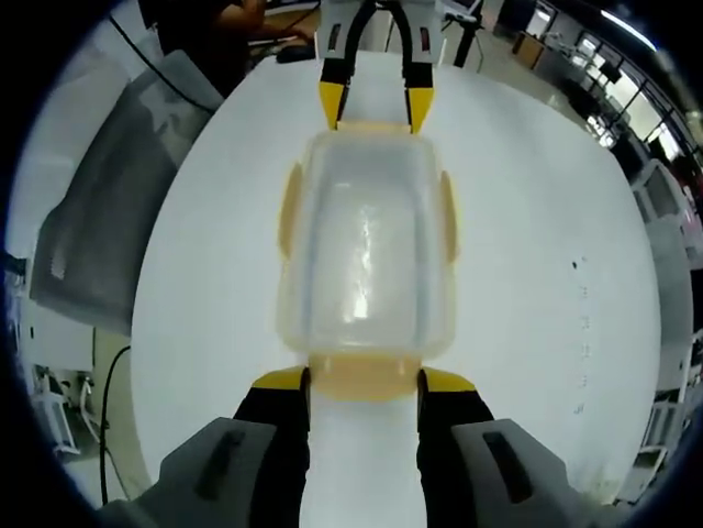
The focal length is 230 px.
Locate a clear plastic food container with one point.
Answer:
(366, 242)

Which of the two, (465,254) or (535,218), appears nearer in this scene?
(465,254)

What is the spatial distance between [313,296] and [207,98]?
1.422 feet

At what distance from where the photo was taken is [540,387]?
6.95 inches

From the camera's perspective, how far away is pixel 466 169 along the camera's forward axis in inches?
9.95

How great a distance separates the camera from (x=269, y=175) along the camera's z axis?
0.787ft

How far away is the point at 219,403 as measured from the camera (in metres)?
0.166

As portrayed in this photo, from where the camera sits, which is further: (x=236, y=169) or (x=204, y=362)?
(x=236, y=169)

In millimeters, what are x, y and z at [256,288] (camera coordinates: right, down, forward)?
(-98, 20, 202)

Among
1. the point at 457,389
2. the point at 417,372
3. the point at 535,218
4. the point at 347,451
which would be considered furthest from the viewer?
the point at 535,218

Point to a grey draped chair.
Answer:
(99,220)

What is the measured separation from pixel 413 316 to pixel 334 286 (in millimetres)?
70

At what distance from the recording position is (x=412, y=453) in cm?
16.0

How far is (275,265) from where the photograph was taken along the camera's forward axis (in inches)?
8.22

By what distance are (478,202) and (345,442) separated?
0.932 feet

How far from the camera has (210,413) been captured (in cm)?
16.2

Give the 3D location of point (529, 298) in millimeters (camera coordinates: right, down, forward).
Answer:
(186, 34, 207)

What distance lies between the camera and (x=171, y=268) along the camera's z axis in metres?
0.203

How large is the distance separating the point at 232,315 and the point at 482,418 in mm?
212
